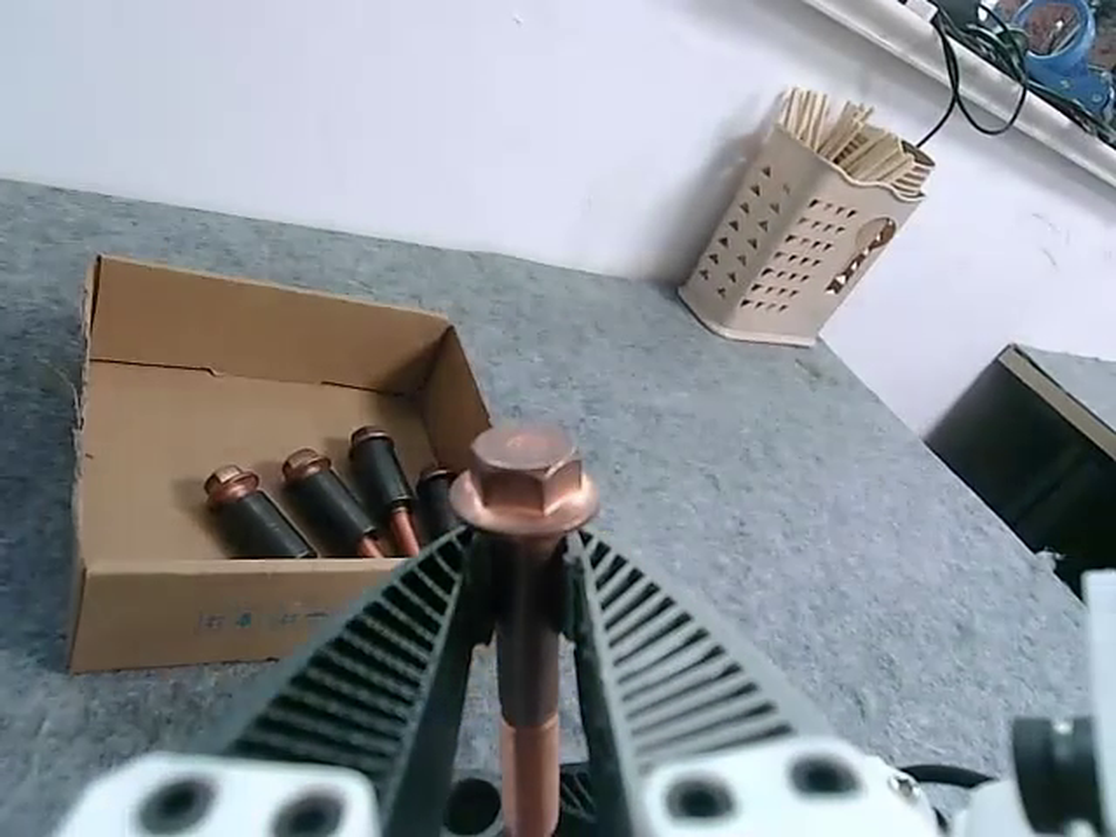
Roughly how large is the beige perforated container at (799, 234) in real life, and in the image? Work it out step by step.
Physical size ≈ 15.2 cm
Edges: (747, 339), (842, 171)
Size in the image = √((842 - 747)² + (339 - 171)²) = 193 px
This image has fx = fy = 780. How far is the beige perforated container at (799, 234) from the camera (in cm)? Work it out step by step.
Distance from the camera = focal length × physical size / size in the image = 780 × 15.2 / 193 = 61.4 cm
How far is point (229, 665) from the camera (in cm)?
26.2
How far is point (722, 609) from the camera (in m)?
0.39
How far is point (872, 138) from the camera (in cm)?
62.6
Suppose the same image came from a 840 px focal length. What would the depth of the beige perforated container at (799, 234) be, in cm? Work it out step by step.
Distance from the camera = focal length × physical size / size in the image = 840 × 15.2 / 193 = 66.2 cm
